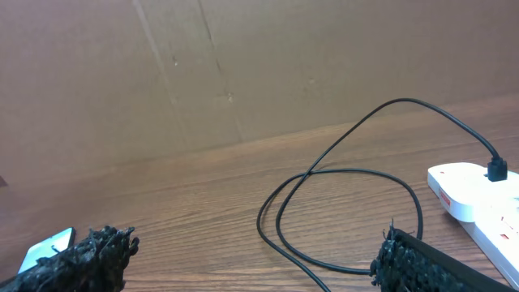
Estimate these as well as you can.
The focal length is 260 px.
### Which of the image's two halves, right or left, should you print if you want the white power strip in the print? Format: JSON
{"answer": "right"}

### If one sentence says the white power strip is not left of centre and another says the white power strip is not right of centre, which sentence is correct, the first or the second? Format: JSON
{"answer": "the first"}

